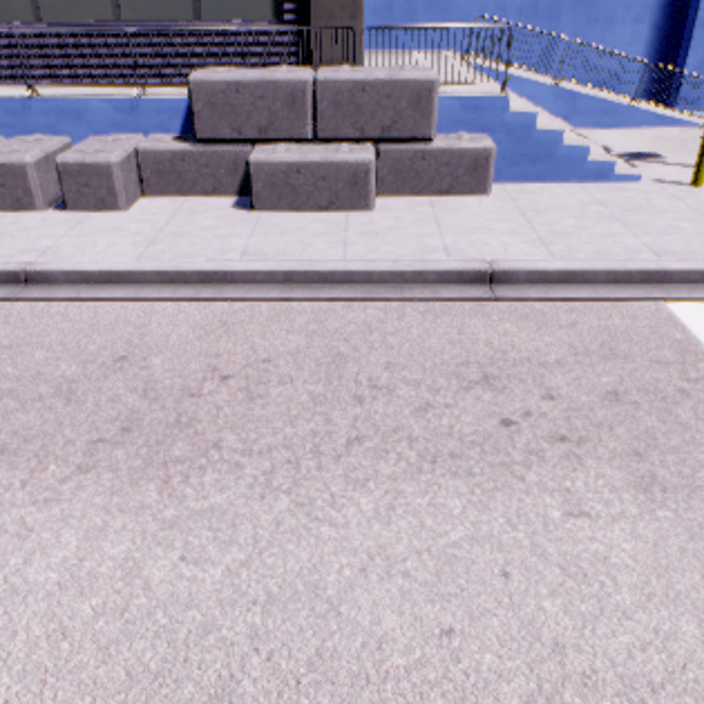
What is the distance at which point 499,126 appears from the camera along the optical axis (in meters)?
13.5

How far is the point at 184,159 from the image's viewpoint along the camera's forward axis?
12720 mm

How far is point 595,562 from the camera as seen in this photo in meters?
4.72

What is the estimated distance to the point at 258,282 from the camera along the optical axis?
31.3 ft

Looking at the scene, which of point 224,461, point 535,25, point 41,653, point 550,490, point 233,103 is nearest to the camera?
point 41,653

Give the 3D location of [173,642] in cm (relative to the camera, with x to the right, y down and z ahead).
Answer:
(-108, 175, 402)

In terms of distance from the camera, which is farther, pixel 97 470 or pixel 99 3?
pixel 99 3

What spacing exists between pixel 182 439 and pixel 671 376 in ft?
15.9

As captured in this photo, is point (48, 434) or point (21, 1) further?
point (21, 1)

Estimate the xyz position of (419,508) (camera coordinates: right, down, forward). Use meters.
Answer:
(0.50, 1.20, 5.27)

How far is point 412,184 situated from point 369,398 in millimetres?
6852

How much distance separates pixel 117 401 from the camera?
6.81m

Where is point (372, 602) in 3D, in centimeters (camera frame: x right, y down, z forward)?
(13, 161, 435)

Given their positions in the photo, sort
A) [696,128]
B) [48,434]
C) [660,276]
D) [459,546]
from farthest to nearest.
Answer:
[696,128], [660,276], [48,434], [459,546]

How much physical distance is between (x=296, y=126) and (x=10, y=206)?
189 inches

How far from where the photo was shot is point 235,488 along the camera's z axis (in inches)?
217

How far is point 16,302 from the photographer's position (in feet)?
30.1

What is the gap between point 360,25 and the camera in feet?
46.9

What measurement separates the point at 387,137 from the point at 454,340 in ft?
18.3

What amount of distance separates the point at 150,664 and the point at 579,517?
3.19m

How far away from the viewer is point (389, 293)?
30.3 ft

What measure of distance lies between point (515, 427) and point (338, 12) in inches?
409

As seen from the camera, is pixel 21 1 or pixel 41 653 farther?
pixel 21 1
